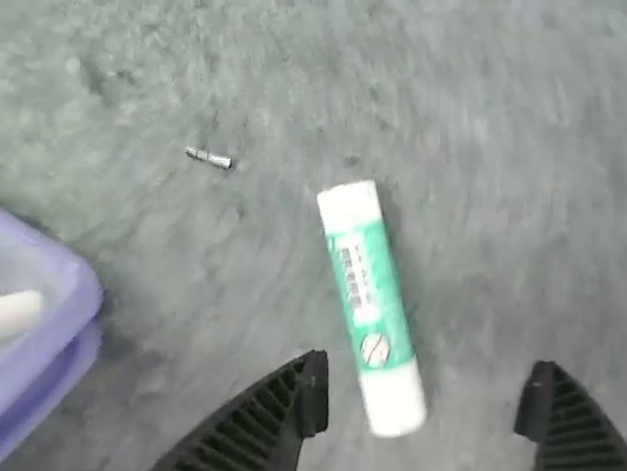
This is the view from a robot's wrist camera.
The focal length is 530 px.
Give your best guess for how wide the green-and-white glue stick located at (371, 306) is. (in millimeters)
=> 21 millimeters
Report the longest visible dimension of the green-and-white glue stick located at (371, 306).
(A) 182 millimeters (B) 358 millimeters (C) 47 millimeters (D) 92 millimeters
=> D
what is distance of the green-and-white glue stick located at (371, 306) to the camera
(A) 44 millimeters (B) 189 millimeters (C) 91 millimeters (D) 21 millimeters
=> B
